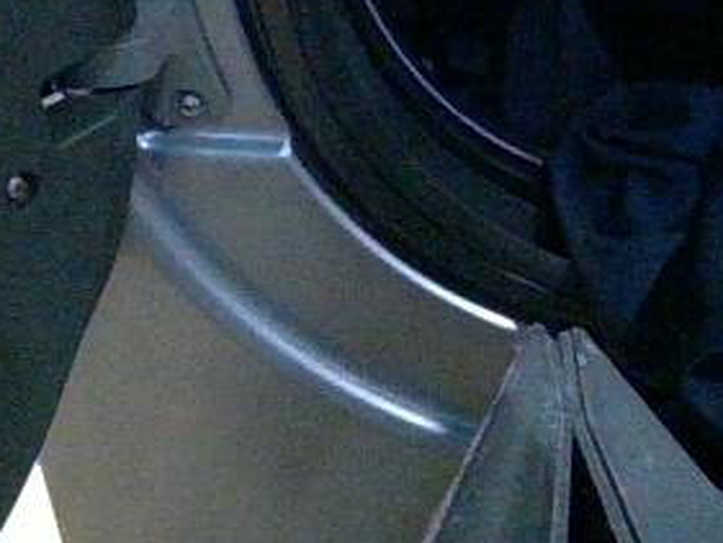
Prompt: If you measured straight from pixel x=490, y=451 to pixel x=554, y=50 with a ruler, what would you get?
Response: 432 millimeters.

Prompt: What's the distance from my viewpoint to pixel x=1, y=387?
Response: 357 millimeters.

Prompt: Pixel x=119, y=189 and pixel x=485, y=456: distance?
Response: 316 millimeters.

